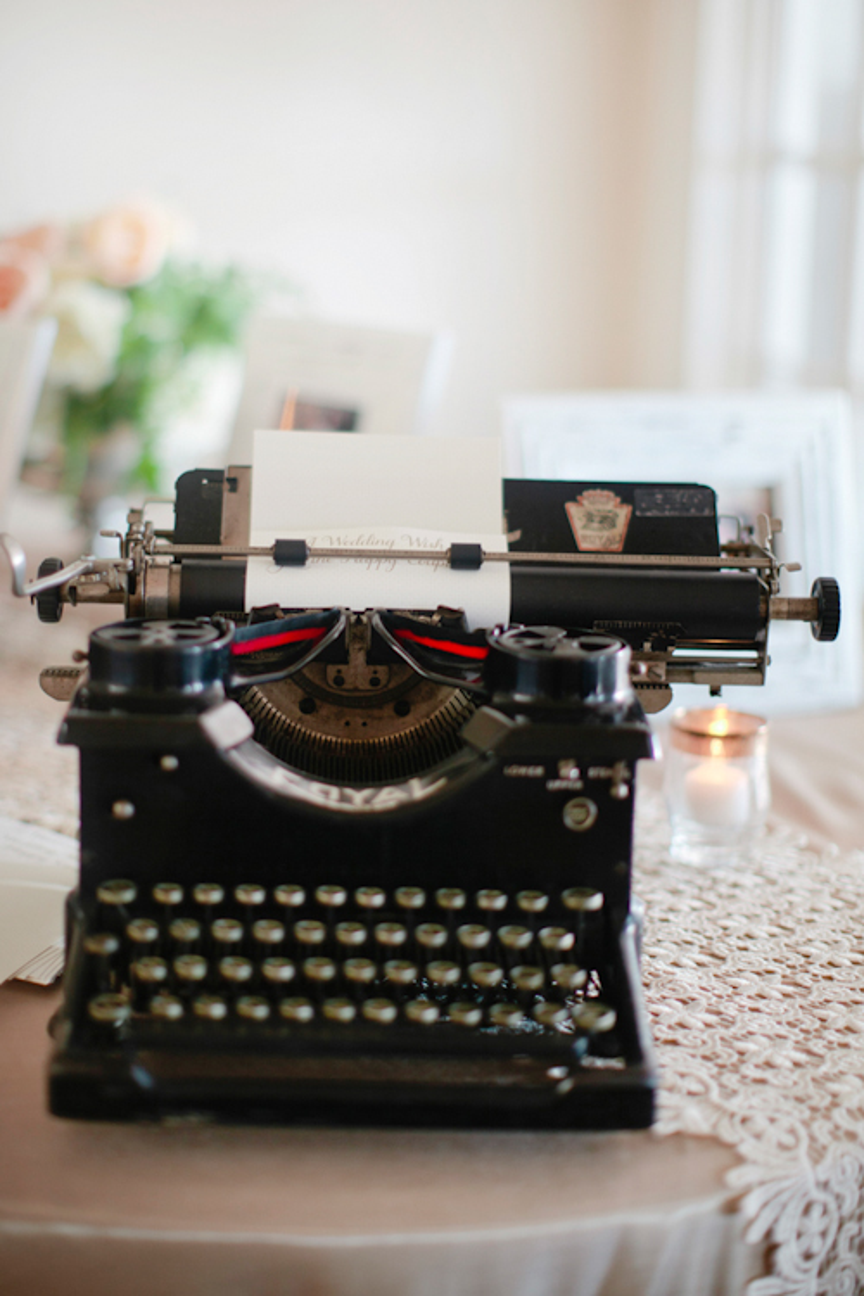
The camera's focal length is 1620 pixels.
### Could a parallel gripper set to 4 centimeters close around the peach rose at (x=127, y=242)? Write 1 for yes and 0 for no.
0

### How long is the white flower, measured along its longest visible side in centimetres? Number only.
8.9

### I want to know how far the glass votive candle is from the camera. Use centimetres. Number only.
93.2

### How long is the typewriter keyboard please in centimetres? Number only.
23.1

### How wide must the gripper open to fit around the glass votive candle in centimetres? Number only.
6.0

